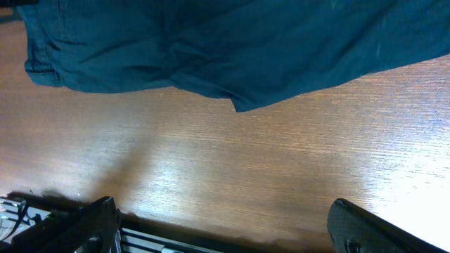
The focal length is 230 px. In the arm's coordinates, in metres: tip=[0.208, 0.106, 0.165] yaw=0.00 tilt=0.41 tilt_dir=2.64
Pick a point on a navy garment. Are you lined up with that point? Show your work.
Navy garment: pixel (255, 52)
Going straight down, the gripper lands at: (279, 122)
Gap right in the image ≈ -0.026 m
Gap up in the image ≈ 0.074 m
Image right, in the arm's axes = (cos(yaw), sin(yaw)) = (cos(0.00), sin(0.00)) = (1.000, 0.000)
Image up, in the arm's axes = (-sin(yaw), cos(yaw)) = (0.000, 1.000)
Move = gap right · image right + gap up · image up = -0.026 · (1.000, 0.000) + 0.074 · (0.000, 1.000) = (-0.026, 0.074) m
Target = tip + move = (0.208, 0.106) + (-0.026, 0.074) = (0.182, 0.180) m
Length of the move = √((-0.026)² + 0.074²) = 0.078 m
Lined up (within 0.02 m)? 0.078 ≥ 0.02, so no
